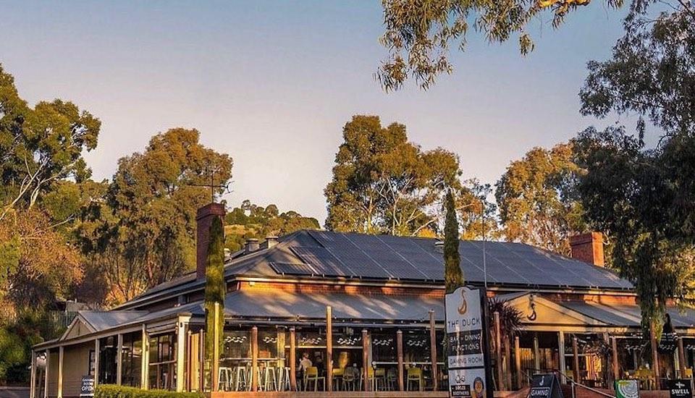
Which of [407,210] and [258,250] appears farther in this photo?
[407,210]

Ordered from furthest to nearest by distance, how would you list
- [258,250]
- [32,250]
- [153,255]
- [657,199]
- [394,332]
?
1. [153,255]
2. [32,250]
3. [258,250]
4. [394,332]
5. [657,199]

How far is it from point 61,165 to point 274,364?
2688cm

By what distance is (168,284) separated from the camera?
3512 cm

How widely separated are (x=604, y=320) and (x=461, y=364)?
1442cm

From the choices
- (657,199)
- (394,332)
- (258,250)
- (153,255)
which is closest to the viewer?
(657,199)

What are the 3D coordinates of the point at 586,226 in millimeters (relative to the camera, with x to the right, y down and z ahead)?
(14488, 1688, 53188)

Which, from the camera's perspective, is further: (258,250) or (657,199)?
(258,250)

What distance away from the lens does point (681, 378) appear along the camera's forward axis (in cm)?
2755

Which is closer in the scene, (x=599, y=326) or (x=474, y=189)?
(x=599, y=326)

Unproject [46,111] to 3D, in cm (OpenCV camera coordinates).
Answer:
(-1622, -471, 4738)

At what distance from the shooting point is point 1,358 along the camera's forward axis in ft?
129

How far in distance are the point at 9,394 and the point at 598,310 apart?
24.3m

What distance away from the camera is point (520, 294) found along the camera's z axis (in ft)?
88.0

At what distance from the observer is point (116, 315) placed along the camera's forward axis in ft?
96.1

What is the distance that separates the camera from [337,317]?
84.6ft

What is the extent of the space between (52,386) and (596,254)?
24.0m

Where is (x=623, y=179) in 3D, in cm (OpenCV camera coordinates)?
(741, -51, 2356)

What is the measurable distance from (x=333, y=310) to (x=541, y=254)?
14005mm

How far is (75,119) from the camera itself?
1934 inches

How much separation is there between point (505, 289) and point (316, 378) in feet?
31.6

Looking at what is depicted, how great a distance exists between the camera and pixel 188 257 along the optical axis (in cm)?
5519

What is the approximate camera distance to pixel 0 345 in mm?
39125
